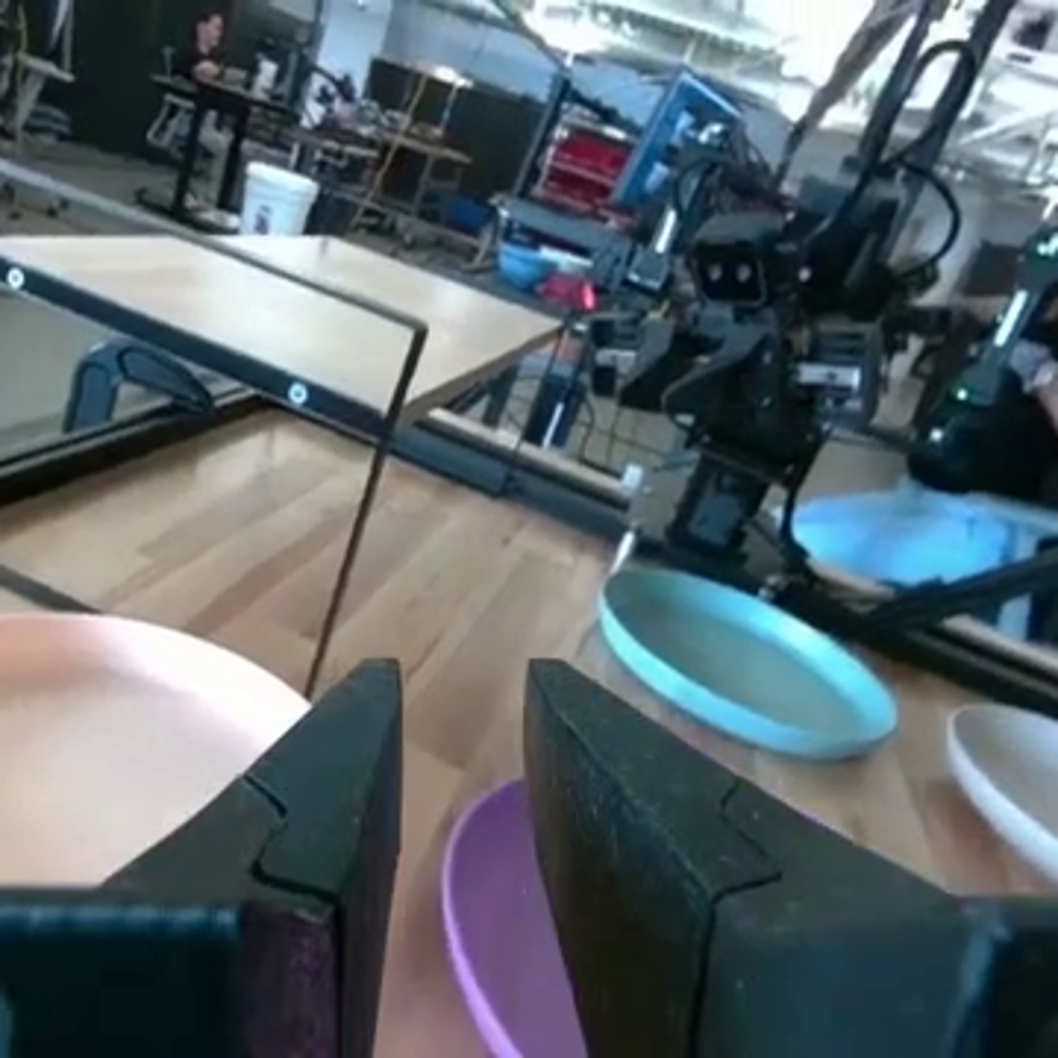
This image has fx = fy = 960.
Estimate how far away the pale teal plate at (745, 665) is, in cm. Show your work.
Actual span ≈ 18.0 cm
Edge pixels: (603, 596), (884, 737)
Span in the image = √((884 - 603)² + (737 - 596)²) = 314 px
Distance = focal length · actual span / span in the image = 960 · 18.0 / 314 = 55.0 cm
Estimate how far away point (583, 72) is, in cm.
429.0
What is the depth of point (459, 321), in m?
0.565
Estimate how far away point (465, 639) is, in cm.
53.5
